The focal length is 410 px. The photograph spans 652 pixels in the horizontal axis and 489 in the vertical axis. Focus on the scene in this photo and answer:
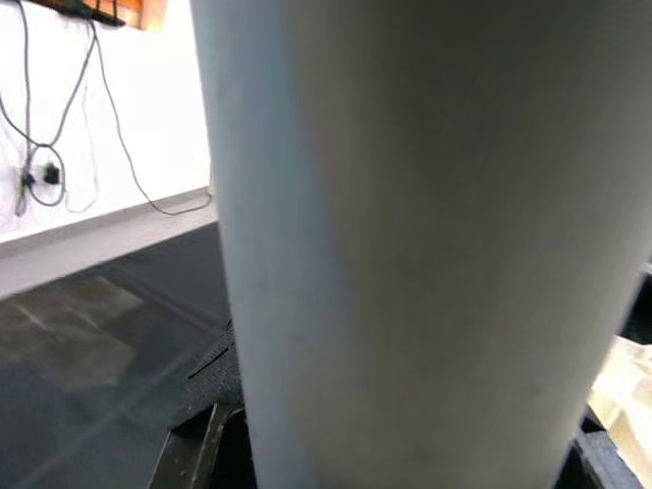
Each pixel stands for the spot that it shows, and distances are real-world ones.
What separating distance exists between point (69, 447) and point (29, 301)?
14.6 cm

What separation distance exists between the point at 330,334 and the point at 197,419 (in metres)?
0.03

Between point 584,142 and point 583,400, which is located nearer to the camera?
point 584,142

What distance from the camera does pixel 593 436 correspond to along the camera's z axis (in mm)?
65

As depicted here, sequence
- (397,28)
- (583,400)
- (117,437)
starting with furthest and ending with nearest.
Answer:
(117,437), (583,400), (397,28)

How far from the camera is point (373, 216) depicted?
40 millimetres

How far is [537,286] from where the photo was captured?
43mm

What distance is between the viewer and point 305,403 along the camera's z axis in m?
0.05

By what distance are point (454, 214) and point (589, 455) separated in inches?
1.91

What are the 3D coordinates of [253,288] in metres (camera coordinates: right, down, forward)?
(-0.009, 0.006, 0.051)

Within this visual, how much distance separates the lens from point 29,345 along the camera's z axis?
11.39 inches

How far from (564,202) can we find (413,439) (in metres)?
0.03

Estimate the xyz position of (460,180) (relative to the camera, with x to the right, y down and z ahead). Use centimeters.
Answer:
(1.2, -0.6, 3.8)

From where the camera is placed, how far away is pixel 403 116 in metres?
0.04

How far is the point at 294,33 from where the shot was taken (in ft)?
0.12

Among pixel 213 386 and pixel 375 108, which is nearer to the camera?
pixel 375 108

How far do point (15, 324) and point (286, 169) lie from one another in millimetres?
353

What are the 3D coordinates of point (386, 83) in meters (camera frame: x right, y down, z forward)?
(0.005, -0.013, 0.035)

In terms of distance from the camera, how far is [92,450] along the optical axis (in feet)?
0.78

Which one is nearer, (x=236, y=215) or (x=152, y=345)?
(x=236, y=215)

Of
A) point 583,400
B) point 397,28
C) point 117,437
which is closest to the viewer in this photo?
point 397,28

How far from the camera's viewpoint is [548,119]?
0.118 feet

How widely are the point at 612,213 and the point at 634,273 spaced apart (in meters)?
0.01
